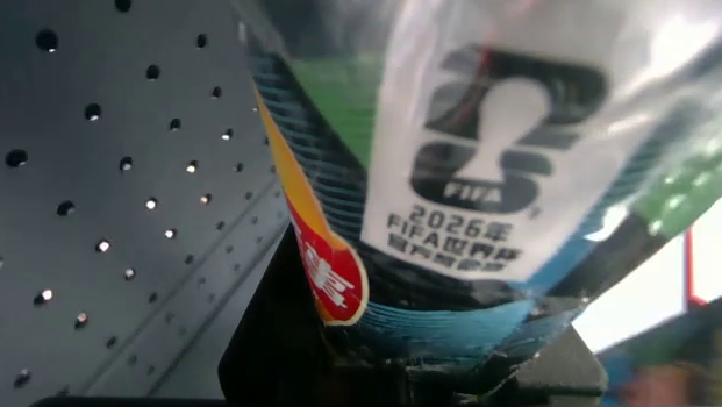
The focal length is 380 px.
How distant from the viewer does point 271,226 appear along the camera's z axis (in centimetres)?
28.1

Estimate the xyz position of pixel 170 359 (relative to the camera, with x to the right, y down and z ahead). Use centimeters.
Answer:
(-11.6, 9.5, 23.2)

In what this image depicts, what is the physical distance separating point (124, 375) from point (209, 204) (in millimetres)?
100

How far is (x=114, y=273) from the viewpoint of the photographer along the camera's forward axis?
17.0 centimetres

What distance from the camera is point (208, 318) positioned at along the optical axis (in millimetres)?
250

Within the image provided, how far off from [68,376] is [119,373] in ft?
0.104

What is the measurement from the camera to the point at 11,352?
14.2 centimetres

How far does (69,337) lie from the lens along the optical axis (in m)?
0.161

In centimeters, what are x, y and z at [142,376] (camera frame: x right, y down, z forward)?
(-12.3, 9.8, 21.5)

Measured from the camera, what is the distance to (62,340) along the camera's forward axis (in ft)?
0.519

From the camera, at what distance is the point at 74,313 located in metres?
0.160

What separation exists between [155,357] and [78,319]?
0.211 feet

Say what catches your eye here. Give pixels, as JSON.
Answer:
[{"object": "back chip can", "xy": [474, 168]}]

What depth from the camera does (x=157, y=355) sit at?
21.9 cm
